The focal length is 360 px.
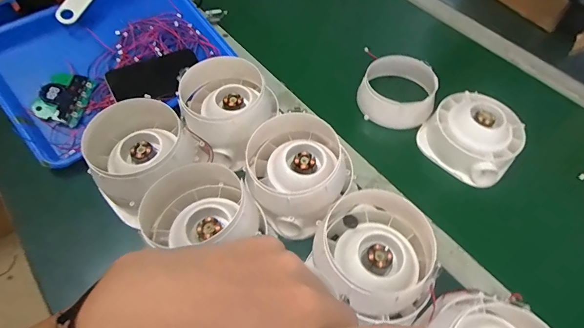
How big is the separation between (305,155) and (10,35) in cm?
47.7

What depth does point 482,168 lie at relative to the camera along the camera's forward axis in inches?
20.07

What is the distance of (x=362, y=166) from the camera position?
0.54 meters

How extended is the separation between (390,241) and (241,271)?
0.27m

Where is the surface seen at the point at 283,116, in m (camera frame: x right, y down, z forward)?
(-0.011, -0.060, 0.458)

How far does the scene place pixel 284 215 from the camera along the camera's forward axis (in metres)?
0.43

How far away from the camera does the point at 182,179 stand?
1.422ft

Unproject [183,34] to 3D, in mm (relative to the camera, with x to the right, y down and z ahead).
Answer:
(-190, -226, 629)

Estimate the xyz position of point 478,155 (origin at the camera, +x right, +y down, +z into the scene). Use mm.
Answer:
(266, -12, 512)

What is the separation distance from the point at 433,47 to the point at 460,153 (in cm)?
53.0

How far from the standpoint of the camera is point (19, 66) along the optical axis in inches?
22.16

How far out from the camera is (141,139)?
17.92 inches

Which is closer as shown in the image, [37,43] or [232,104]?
[232,104]

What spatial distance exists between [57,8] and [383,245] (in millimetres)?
599

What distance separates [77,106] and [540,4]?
34.71 inches

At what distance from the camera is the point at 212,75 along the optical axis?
0.53 meters

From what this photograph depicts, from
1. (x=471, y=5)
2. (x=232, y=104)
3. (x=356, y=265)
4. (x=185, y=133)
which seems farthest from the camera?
(x=471, y=5)

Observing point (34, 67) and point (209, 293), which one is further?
point (34, 67)

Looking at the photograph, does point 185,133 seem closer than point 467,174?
Yes

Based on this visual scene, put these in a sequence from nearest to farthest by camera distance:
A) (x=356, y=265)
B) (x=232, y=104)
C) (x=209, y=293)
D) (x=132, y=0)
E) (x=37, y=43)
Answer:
(x=209, y=293), (x=356, y=265), (x=232, y=104), (x=37, y=43), (x=132, y=0)

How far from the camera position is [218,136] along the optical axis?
46.5cm

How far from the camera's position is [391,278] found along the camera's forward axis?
37.4 centimetres

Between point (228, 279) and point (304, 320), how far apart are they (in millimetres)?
37
